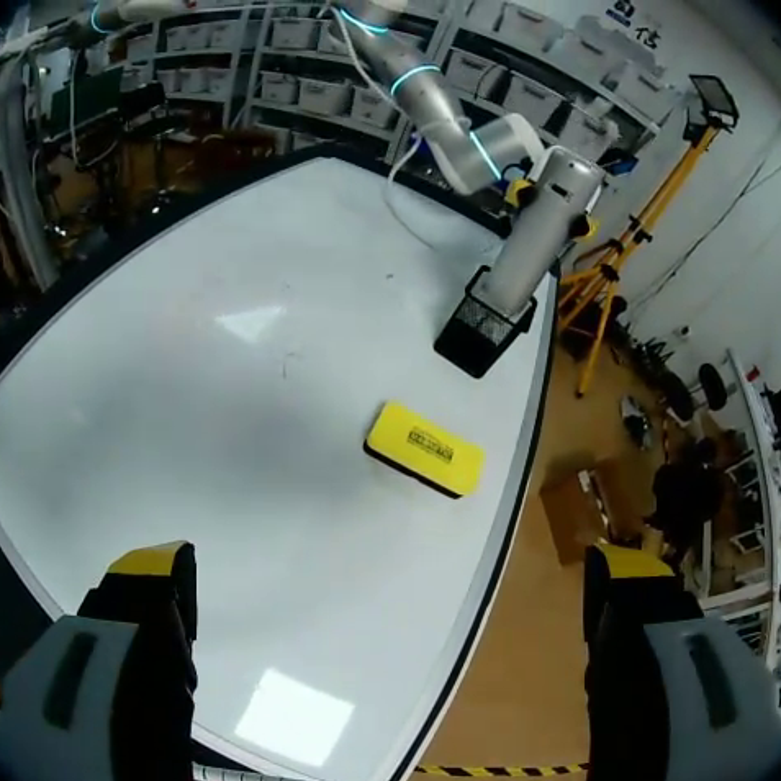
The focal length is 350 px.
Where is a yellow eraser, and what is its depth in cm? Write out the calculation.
Position in the image: (408, 442)
Endpoints: (375, 424), (478, 479)
Apparent size = √((478 - 375)² + (479 - 424)²) = 117 px
Real size ≈ 11.0 cm
Distance = focal length · real size / apparent size = 350 · 11.0 / 117 = 32.9 cm
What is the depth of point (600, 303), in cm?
192.8
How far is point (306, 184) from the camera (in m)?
0.547
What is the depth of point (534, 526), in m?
1.223
